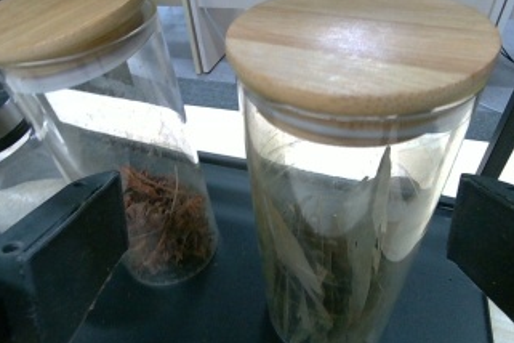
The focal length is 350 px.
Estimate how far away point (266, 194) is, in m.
0.111
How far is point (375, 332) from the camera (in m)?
0.168
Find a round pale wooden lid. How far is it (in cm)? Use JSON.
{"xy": [353, 52], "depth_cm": 8.1}
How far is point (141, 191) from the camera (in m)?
0.159
